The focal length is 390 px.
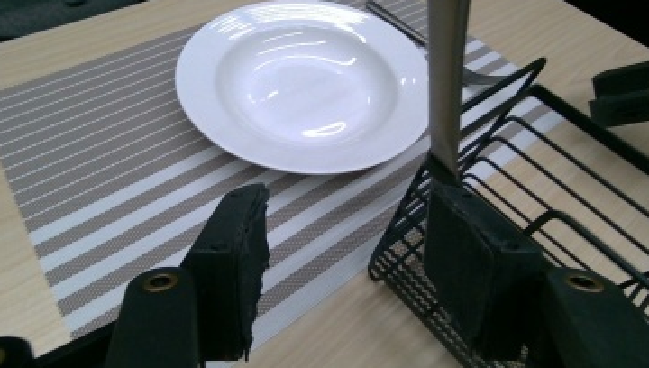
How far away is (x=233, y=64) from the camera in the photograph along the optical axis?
1.118ft

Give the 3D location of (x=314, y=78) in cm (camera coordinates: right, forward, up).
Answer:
(-0.9, 35.9, 9.6)

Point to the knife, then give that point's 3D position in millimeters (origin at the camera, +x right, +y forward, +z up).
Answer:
[447, 69], at (36, 116, 33)

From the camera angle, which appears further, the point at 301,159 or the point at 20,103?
the point at 20,103

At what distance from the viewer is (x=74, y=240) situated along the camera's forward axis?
0.829ft

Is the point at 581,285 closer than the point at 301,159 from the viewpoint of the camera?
Yes

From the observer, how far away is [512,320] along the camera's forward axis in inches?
2.95

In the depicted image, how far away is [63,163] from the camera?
28.7 cm

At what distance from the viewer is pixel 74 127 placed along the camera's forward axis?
30.8cm

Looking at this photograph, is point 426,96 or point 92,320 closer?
point 92,320

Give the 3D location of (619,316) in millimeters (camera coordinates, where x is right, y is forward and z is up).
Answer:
(46, 61, -21)

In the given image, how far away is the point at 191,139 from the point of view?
0.312m

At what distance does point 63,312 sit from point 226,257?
0.711ft

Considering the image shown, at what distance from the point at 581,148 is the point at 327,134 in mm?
233

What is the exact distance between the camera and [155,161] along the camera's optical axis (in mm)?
296

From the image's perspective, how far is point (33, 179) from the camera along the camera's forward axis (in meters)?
0.276

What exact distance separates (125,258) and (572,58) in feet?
1.579

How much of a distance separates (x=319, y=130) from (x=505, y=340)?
26.1 centimetres
